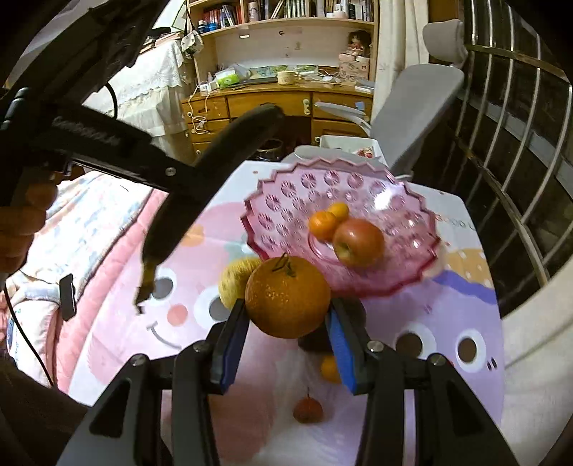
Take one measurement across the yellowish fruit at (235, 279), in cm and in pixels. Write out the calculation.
Physical span ≈ 6.4 cm
Edge pixels: (223, 305), (247, 255)
Span in the image = √((247 - 223)² + (305 - 255)²) = 55 px
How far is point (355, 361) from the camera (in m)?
0.069
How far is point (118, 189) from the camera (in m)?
0.723
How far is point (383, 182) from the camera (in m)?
0.346
